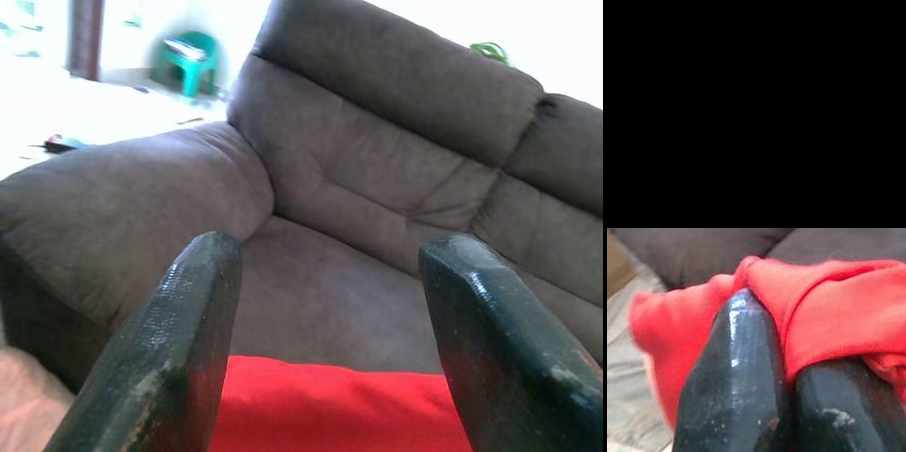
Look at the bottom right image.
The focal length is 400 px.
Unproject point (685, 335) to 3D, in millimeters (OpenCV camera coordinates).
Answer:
(-21, -1, 120)

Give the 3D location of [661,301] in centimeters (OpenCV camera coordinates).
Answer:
(-3.1, -1.3, 13.0)

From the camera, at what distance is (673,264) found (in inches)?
22.38

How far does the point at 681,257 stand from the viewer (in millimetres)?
564

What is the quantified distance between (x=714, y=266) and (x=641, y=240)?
11.4 centimetres

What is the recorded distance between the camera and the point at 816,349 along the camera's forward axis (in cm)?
6.3

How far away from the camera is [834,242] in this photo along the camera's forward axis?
0.57m

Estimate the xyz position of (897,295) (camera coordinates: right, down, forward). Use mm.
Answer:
(23, -7, 66)

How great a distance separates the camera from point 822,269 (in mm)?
73

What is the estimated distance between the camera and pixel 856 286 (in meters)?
0.07

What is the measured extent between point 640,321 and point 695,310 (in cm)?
2.6

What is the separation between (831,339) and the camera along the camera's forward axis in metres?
0.06

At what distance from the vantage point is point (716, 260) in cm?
57.9

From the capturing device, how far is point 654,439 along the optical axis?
981mm

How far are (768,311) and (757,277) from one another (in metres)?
0.01

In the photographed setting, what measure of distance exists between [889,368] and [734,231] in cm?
55.1

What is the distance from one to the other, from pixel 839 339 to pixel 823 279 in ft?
0.05
